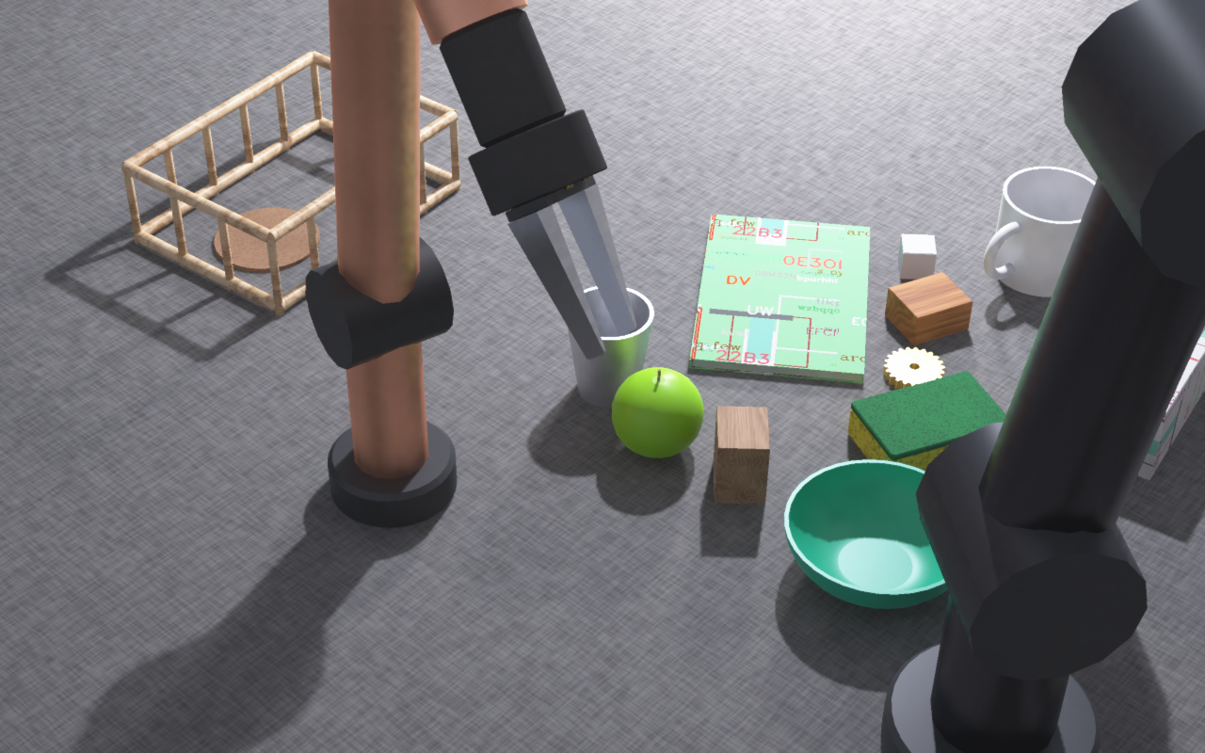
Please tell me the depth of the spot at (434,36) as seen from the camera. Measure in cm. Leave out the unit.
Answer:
104
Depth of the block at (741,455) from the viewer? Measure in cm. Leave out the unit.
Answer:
145
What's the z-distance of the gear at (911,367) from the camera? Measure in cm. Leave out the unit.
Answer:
160
